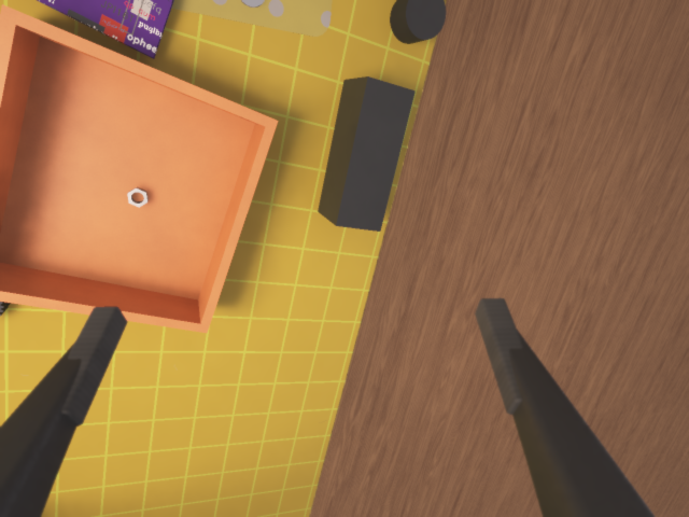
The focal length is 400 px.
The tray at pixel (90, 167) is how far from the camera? 29.3 cm.
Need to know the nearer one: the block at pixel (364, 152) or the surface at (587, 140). The block at pixel (364, 152).
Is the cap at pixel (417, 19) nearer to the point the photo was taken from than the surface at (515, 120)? Yes.
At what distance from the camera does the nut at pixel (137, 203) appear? 30.7 cm.
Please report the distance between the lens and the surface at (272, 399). 42.5 cm.
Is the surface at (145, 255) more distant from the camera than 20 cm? Yes.
